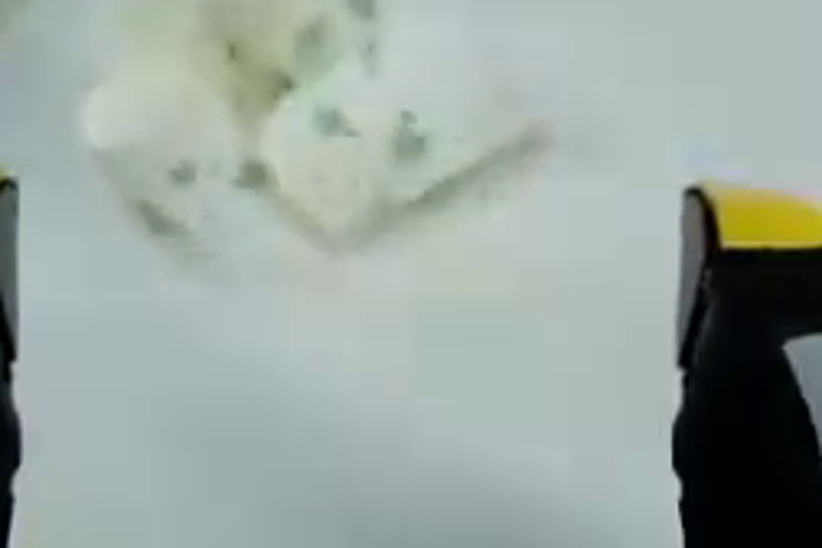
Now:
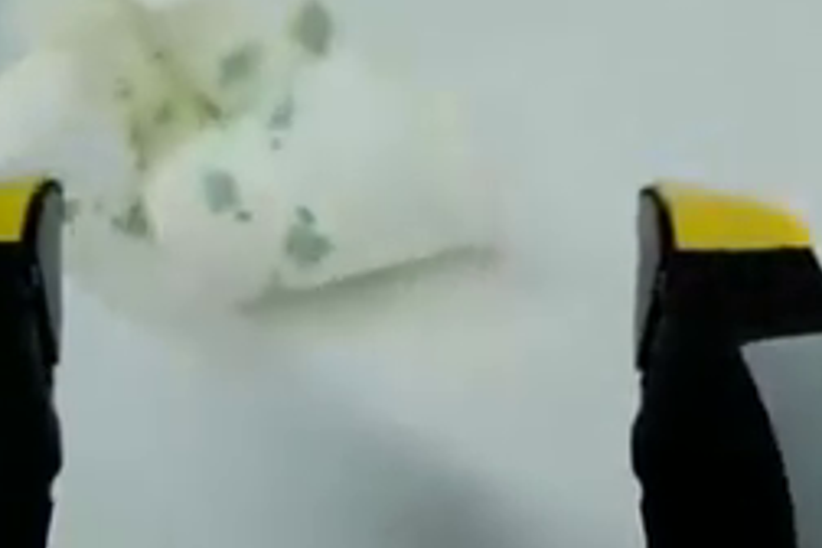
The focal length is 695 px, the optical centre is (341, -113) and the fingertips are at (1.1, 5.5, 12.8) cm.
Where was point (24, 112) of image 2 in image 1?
[141, 101]
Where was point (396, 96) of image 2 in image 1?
[456, 17]
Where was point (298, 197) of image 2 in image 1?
[398, 107]
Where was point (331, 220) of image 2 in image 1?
[427, 119]
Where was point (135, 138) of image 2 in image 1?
[237, 104]
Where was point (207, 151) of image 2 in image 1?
[309, 94]
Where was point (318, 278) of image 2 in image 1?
[420, 180]
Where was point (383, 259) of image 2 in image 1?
[471, 151]
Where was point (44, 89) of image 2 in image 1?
[154, 79]
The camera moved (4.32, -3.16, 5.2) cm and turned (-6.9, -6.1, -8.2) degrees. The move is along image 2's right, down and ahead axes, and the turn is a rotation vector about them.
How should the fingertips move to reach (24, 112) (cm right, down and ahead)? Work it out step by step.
In image 1: (141, 101)
Lens distortion: too large to triangulate
Depth ≈ 18.6 cm
Right of the camera ≈ -9.6 cm
Down from the camera ≈ 6.8 cm
From the fingertips = (right, down, depth) − fingertips = (-9.6, 6.8, 18.6) − (1.1, 5.5, 12.8) = (-10.7, 1.3, 5.8) cm
Between the fingers? no
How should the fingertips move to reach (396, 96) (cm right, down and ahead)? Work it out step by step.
In image 1: (456, 17)
Lens distortion: small
Without the rotation = (456, 17) rotated by (6.9, 6.1, 8.2) degrees = (517, -46)
Shift in y = -46 − 96 = -142 px
Pixels from centre = -46 − (-113) = 67 px
Depth = (focal length × move down − pixels from centre × move ahead) / shift = (695 × (-3.16) − 67 × 5.2) / (-142) = (-2196.2 − 348.4) / (-142) = -2544.6 / (-142) = 17.9 cm
Right of the camera ≈ 1.5 cm
Down from the camera ≈ 5.6 cm
From the fingertips = (right, down, depth) − fingertips = (1.5, 5.6, 17.9) − (1.1, 5.5, 12.8) = (0.4, 0.1, 5.1) cm
Between the fingers? no
